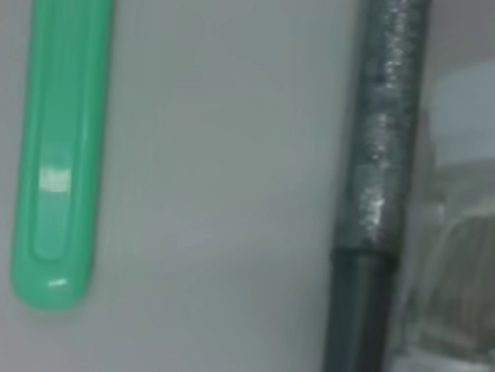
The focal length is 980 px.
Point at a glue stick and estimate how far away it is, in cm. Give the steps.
Location: (387, 101)
Edge pixels: (352, 100), (419, 108)
Apparent span = √((419 - 352)² + (108 - 100)²) = 67 px
True span ≈ 1.4 cm
Distance = focal length × true span / apparent span = 980 × 1.4 / 67 = 20.5 cm
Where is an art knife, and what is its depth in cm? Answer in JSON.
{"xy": [72, 52], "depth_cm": 20.2}
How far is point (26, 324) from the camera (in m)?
0.20
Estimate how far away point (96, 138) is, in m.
0.20
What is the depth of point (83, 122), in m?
0.20
